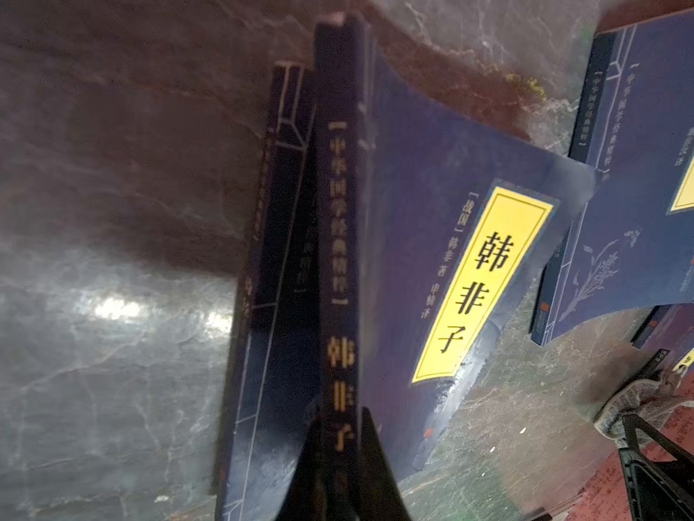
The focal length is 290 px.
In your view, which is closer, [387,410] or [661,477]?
[387,410]

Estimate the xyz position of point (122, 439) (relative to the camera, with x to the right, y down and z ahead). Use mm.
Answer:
(-87, 65, 111)

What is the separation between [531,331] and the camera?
22.7 centimetres

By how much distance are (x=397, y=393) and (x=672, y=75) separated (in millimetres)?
202

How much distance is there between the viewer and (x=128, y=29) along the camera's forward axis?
0.068 meters

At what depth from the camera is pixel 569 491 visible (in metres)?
0.658

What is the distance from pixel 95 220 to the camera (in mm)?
80

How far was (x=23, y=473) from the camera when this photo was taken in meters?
0.099

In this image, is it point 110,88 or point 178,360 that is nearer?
point 110,88

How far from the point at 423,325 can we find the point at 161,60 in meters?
0.122

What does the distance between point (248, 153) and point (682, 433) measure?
3.439ft

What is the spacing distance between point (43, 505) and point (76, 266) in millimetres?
95

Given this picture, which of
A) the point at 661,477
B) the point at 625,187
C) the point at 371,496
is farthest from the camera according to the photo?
the point at 661,477

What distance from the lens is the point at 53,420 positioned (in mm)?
96

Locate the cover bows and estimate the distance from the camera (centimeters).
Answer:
(423, 203), 9.8 centimeters

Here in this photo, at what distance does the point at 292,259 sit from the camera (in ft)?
0.324

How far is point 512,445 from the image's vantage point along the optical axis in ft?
1.098

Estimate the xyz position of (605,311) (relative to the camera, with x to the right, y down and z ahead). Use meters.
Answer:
(0.205, 0.037, 0.237)
